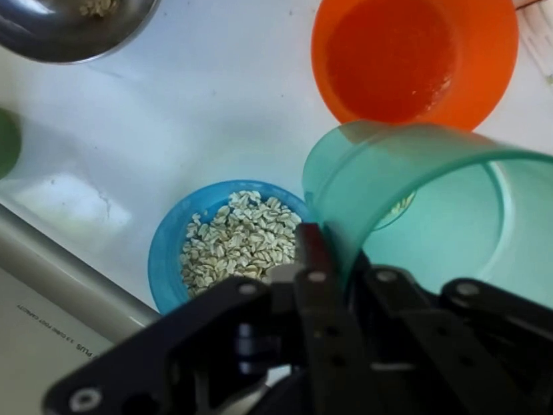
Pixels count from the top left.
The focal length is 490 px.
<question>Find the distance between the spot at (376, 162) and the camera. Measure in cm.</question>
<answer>The spot at (376, 162) sits about 16.1 centimeters away.</answer>
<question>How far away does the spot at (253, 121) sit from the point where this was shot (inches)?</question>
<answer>I'd say 13.4 inches.</answer>
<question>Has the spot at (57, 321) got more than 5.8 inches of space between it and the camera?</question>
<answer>Yes.</answer>
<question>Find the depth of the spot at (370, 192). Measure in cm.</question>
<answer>Looks like 15.0 centimeters.</answer>
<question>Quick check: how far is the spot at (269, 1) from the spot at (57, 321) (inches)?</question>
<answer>Around 10.2 inches.</answer>
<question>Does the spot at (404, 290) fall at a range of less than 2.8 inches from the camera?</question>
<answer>No.</answer>
